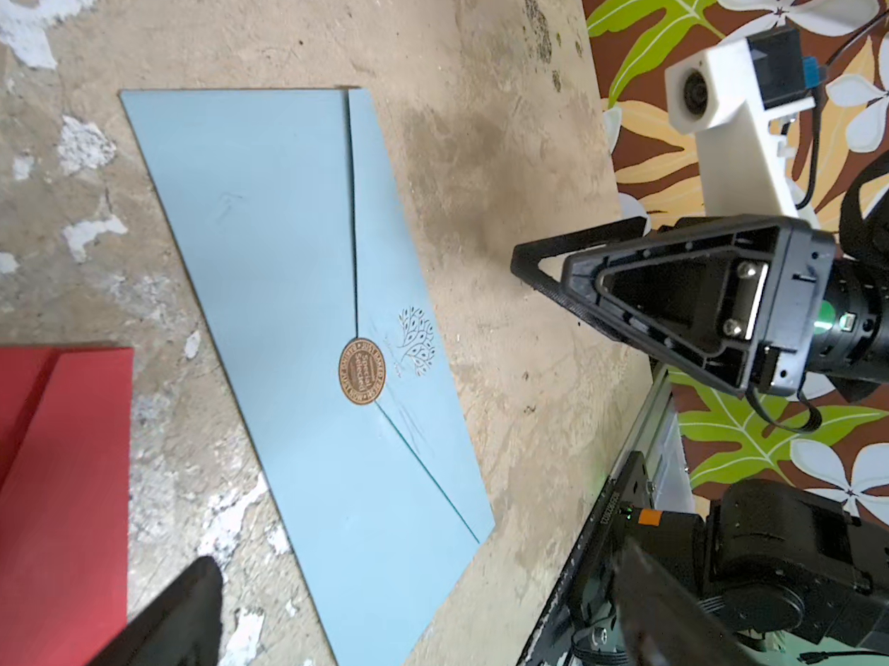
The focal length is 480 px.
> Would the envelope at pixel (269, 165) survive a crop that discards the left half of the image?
No.
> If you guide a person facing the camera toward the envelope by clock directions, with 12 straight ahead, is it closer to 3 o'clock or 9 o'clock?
3 o'clock.
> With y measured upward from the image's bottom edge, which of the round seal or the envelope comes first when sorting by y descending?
The envelope.
